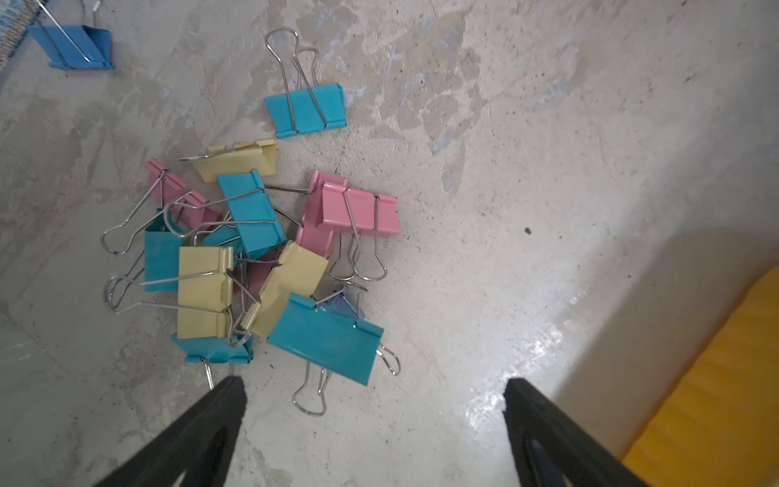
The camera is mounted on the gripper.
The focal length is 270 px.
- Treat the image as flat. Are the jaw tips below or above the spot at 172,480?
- Above
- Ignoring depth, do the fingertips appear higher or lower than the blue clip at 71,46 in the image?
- Lower
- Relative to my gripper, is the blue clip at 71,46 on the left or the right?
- Left
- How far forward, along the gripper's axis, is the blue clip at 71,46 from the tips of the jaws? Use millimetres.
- 171 mm
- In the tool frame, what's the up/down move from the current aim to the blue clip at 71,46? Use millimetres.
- Up: 114 mm
